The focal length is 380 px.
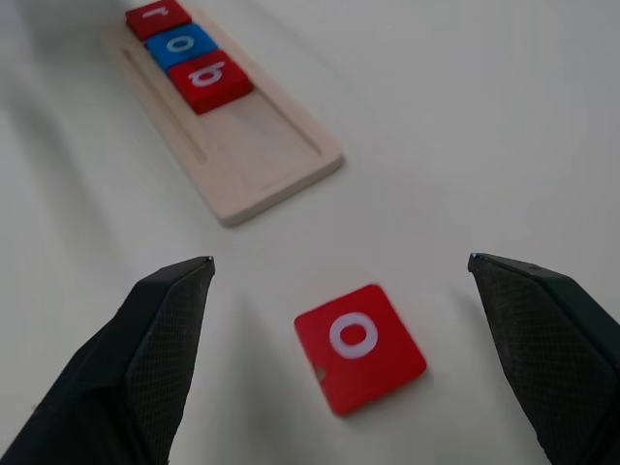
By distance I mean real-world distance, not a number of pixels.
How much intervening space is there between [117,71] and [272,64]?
0.275ft

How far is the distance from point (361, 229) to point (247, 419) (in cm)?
7.9

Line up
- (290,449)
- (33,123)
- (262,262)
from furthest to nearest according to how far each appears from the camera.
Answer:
(33,123) > (262,262) > (290,449)

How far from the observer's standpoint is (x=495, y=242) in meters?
0.145

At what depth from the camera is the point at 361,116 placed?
0.184 m

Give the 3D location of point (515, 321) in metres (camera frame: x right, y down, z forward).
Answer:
(0.045, 0.019, 0.083)

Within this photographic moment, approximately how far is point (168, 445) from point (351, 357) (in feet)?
0.201

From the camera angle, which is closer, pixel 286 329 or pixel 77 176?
pixel 286 329

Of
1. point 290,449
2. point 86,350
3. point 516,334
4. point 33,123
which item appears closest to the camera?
point 86,350

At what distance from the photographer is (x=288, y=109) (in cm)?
18.1

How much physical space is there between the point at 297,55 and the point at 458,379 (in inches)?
6.96

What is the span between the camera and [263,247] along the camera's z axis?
14.7 centimetres

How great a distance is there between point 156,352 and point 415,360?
0.260 ft

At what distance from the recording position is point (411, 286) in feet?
0.443

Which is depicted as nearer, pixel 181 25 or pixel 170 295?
pixel 170 295

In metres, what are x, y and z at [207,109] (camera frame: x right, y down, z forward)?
(-0.047, -0.058, 0.181)

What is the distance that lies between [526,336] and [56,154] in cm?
19.6

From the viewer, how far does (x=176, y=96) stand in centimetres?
18.6

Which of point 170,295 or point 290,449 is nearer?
point 170,295

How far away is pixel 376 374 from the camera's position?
11.4 cm

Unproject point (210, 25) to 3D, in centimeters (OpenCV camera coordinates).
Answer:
(-5.5, -11.8, 21.6)

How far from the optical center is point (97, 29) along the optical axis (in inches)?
8.85

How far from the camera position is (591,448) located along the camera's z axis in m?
0.061
